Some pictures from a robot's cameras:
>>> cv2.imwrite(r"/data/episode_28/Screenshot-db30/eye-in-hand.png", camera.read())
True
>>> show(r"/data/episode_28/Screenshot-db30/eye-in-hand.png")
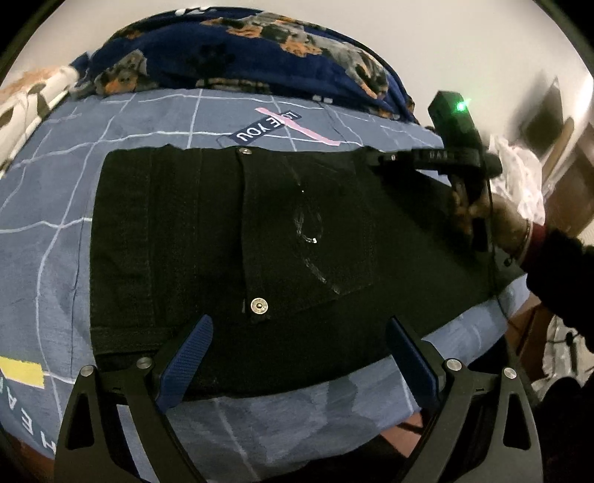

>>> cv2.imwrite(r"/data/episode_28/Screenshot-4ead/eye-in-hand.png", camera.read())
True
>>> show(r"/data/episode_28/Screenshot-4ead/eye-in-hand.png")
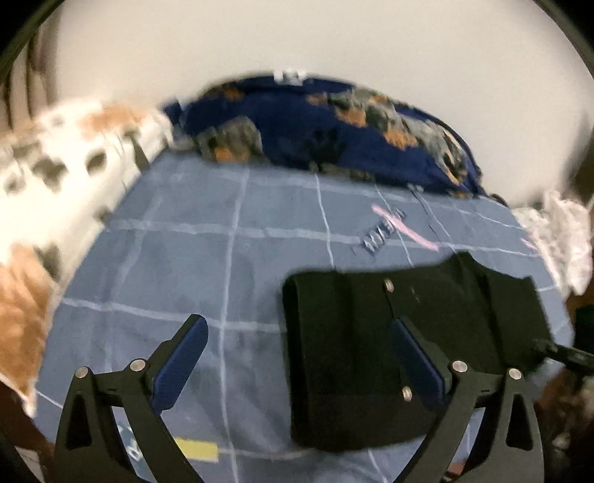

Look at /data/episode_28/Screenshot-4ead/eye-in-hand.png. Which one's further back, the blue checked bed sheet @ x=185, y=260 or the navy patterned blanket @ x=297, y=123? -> The navy patterned blanket is farther.
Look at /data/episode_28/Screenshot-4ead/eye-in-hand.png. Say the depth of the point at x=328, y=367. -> Approximately 16 cm.
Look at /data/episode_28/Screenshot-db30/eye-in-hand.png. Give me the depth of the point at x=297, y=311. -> Maybe 14 cm.
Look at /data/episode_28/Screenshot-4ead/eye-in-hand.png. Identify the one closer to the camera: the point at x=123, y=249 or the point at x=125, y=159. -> The point at x=123, y=249 sits closer.
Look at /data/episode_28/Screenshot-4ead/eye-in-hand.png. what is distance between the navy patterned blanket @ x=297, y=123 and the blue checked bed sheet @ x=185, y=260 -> They're about 29 cm apart.
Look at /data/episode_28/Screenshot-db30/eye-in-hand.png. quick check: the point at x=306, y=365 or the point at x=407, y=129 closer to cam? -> That's the point at x=306, y=365.
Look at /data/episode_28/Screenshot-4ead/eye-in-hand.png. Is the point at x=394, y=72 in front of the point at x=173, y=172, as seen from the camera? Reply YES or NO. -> NO
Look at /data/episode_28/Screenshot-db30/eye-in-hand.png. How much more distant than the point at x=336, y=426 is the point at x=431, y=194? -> Around 17 cm, I think.
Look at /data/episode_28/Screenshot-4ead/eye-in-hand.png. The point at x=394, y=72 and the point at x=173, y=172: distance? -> Just about 56 cm.
